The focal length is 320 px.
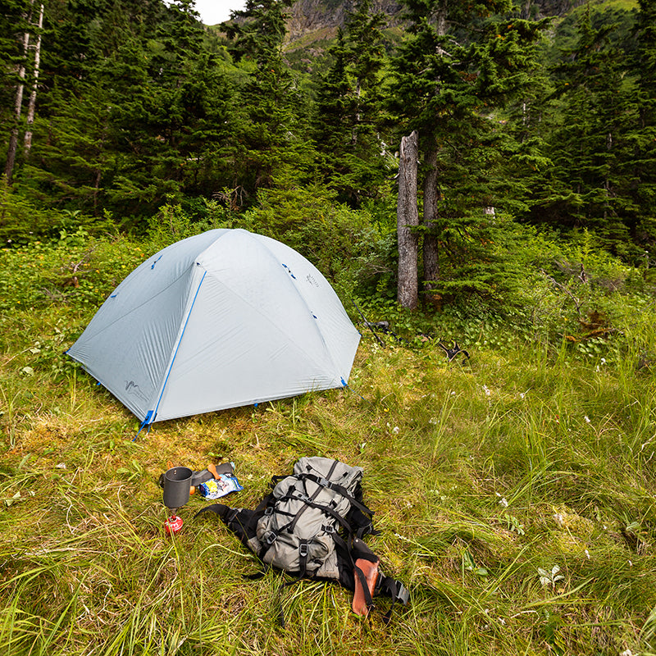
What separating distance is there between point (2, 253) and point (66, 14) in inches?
733

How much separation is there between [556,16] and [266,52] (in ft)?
49.3

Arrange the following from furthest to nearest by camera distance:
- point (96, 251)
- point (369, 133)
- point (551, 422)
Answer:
point (369, 133)
point (96, 251)
point (551, 422)

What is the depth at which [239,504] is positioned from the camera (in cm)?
234

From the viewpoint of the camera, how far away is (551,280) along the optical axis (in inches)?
228

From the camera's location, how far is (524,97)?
4.30 m

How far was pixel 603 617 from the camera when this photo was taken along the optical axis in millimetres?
1641

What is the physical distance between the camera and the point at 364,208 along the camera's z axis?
35.8ft

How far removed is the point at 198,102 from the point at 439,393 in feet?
36.9

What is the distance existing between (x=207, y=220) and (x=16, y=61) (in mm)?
8042

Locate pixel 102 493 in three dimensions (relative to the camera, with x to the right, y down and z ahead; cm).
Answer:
(-160, 117, 227)

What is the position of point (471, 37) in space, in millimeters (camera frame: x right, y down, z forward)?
(2219, -4507, 4961)

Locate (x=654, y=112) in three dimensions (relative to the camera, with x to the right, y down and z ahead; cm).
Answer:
(1031, -679, 1009)

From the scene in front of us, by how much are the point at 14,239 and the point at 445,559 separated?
37.3ft

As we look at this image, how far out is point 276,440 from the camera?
9.62 feet

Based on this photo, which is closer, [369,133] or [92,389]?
[92,389]

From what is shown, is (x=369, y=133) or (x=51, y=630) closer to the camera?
(x=51, y=630)

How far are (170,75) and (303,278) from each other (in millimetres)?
12668

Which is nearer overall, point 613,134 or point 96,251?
point 96,251

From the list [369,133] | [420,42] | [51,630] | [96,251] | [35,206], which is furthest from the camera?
[369,133]

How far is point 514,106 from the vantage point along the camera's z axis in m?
18.4

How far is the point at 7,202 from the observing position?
7.84 meters

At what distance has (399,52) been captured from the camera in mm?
4770
